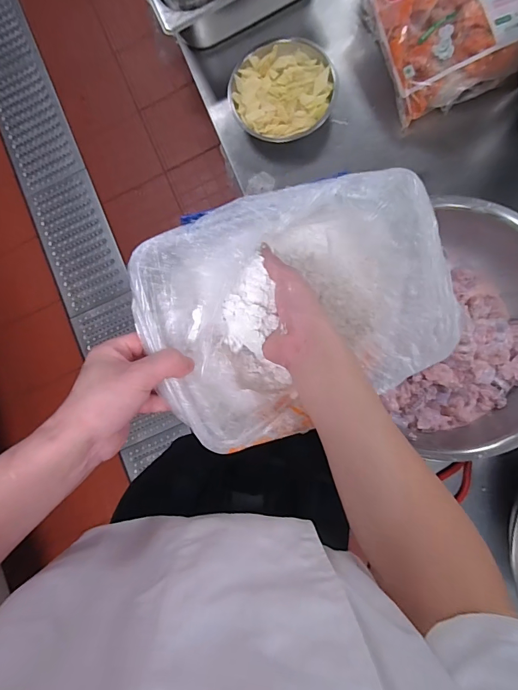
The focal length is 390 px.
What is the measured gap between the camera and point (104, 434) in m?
0.291

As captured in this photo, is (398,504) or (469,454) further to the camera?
(469,454)

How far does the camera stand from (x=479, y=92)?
604mm

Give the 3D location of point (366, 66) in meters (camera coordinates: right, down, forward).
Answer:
(0.187, -0.486, 0.674)

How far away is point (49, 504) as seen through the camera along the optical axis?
286mm

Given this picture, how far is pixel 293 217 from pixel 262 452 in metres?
0.327

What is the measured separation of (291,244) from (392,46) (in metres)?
0.419

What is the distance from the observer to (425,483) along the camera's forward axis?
299mm

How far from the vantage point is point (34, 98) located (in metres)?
1.596

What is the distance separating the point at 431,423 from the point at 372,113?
20.96 inches

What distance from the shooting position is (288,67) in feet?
2.212

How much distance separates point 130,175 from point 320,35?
1026 mm

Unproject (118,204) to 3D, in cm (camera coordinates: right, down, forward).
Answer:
(-55.7, -55.7, 153.2)

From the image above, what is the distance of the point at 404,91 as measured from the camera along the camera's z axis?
0.618m

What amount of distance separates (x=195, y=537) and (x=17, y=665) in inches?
4.90

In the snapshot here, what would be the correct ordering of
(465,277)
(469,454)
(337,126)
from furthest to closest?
(337,126) → (465,277) → (469,454)

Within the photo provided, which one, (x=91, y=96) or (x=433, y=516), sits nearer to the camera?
(x=433, y=516)

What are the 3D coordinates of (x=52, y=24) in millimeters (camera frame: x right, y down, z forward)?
(-849, -1321, 1591)

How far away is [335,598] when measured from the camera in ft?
0.796

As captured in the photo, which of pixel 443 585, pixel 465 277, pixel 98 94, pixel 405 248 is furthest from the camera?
pixel 98 94

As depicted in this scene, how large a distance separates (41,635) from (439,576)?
0.257m

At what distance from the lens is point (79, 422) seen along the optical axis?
28.1cm
